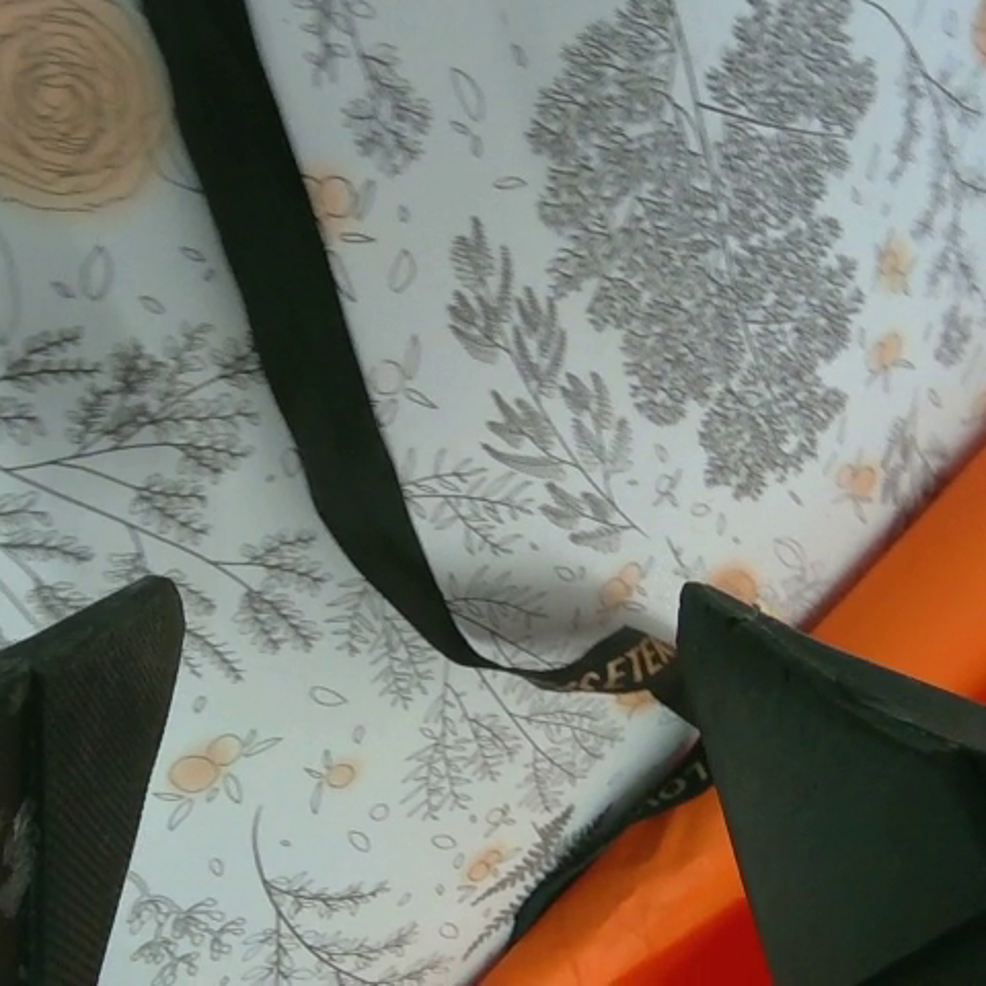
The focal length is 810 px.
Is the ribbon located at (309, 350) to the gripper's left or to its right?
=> Left
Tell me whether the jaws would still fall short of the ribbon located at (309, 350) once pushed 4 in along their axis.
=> No
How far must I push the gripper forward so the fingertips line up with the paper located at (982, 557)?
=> 3.3 in
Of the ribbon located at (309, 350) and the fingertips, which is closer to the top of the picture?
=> The ribbon located at (309, 350)
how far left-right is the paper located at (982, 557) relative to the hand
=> 7.6 in right
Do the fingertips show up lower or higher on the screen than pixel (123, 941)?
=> Higher
